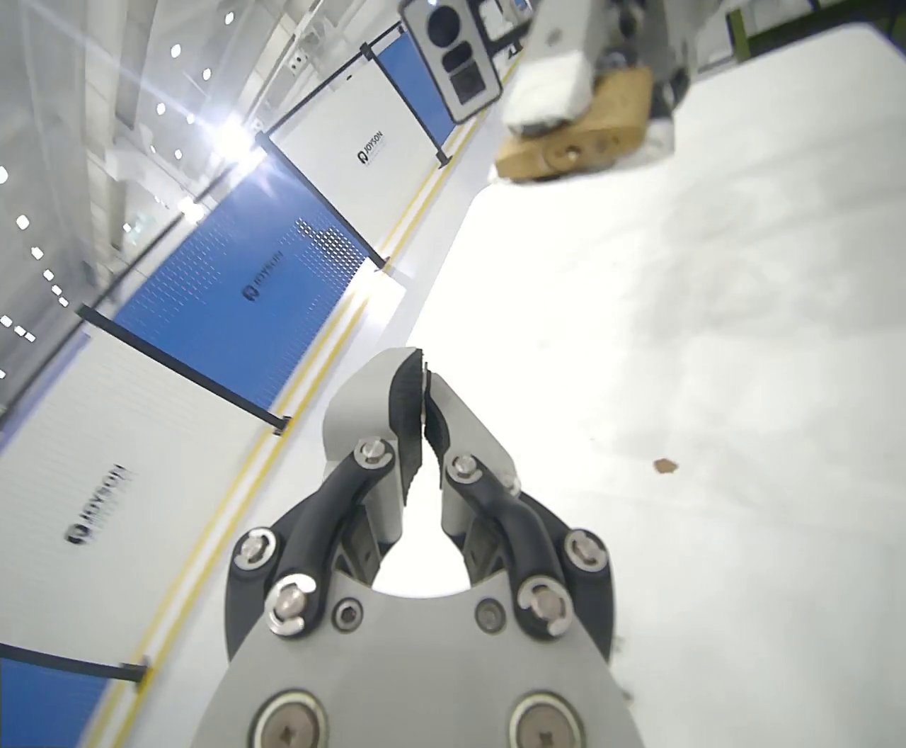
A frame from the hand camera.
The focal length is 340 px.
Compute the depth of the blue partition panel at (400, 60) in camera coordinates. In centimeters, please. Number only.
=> 282.6
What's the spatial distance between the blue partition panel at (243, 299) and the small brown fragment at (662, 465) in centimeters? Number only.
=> 218.8
